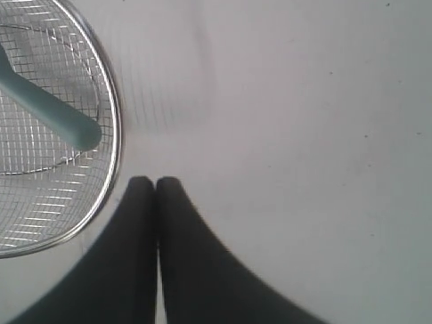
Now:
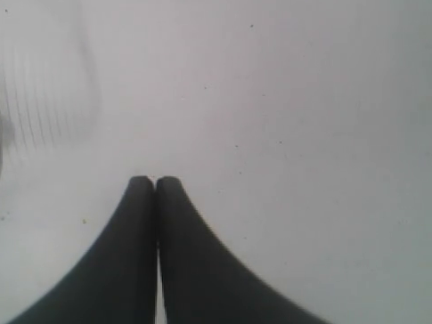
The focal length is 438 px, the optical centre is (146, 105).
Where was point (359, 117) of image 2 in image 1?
out of view
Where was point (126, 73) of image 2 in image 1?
[244, 58]
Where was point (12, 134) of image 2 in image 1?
[128, 119]
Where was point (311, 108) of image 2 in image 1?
out of view
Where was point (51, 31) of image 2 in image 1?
[167, 17]
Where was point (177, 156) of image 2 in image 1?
[299, 145]
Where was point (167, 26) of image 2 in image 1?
[290, 7]
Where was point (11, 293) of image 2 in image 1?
hidden
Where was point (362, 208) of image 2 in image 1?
out of view
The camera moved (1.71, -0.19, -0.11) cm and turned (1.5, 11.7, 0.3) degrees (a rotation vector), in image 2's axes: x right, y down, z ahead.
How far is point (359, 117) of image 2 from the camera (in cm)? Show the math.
In image 1: out of view, so can't triangulate
Estimated depth ≈ 25.9 cm
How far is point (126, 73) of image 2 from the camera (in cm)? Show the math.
In image 1: (244, 58)
Lens distortion: small
Corrected for the turn = (244, 58) rotated by (-1.5, -11.7, -0.3) degrees = (153, 70)
Parallax in x = 153 − 126 = 27 px
Pixels from centre = 153 − 146 = 7 px
Depth = (focal length × move right − pixels from centre × move ahead) ÷ parallax = (438 × 1.71 − 7 × (-0.11)) ÷ 27 = (748.98 − (-0.77)) ÷ 27 = 749.75 ÷ 27 = 27.8 cm
